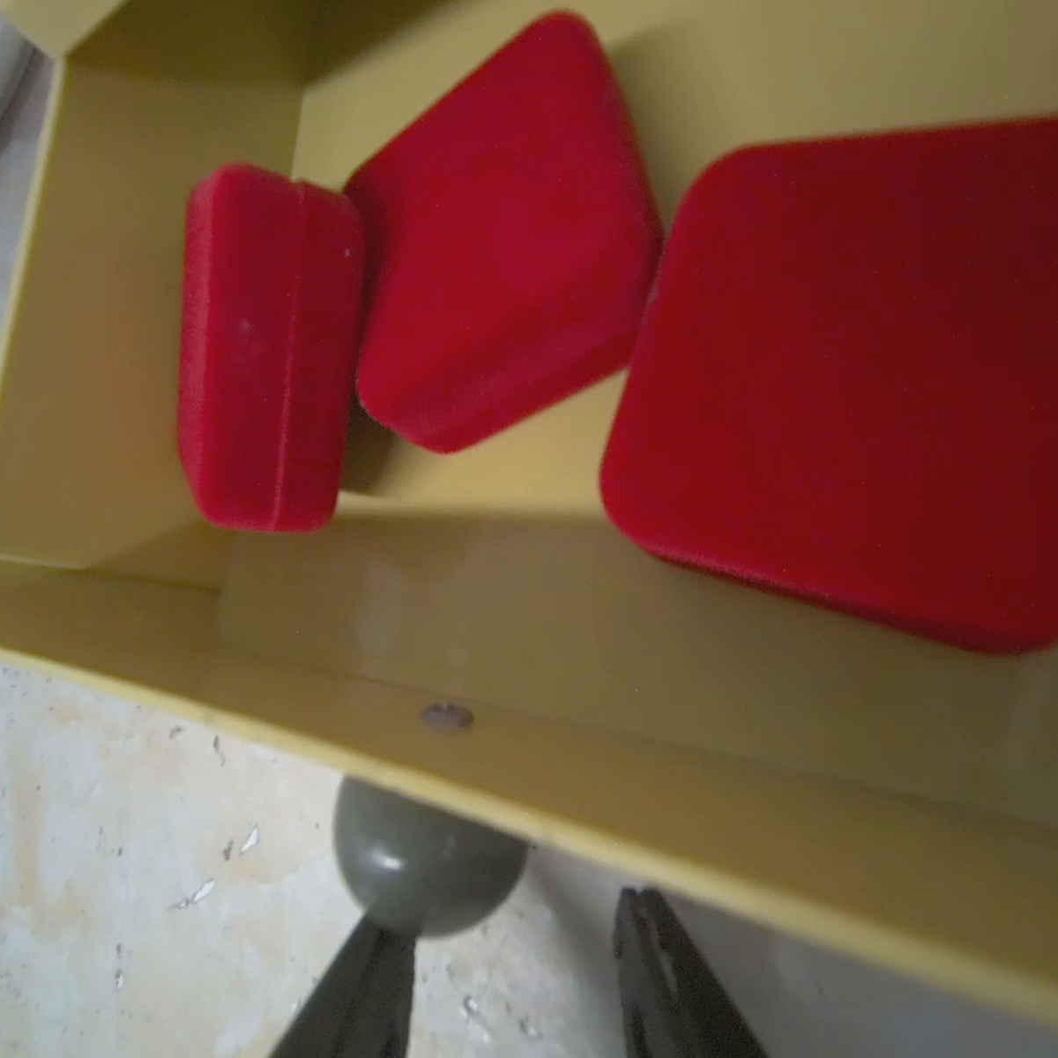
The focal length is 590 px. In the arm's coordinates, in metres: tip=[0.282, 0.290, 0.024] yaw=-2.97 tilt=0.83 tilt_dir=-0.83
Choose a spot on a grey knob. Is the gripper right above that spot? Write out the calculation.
Grey knob: at (429, 872)
Going straight down, the gripper lands at: (557, 880)
Gap right in the image ≈ 0.003 m
Gap up in the image ≈ 0.010 m
Image right, in the arm's axes = (cos(yaw), sin(yaw)) = (cos(-2.97), sin(-2.97)) = (-0.985, -0.171)
Image up, in the arm's axes = (-sin(yaw), cos(yaw)) = (0.171, -0.985)
Move = gap right × image right + gap up × image up = 0.003 × (-0.985, -0.171) + 0.010 × (0.171, -0.985) = (-0.001, -0.010) m
Goal = tip + move = (0.282, 0.290) + (-0.001, -0.010) = (0.281, 0.280) m
Length of the move = √((-0.001)² + (-0.010)²) = 0.010 m
Lined up (within 0.02 m)? 0.010 < 0.02, so yes
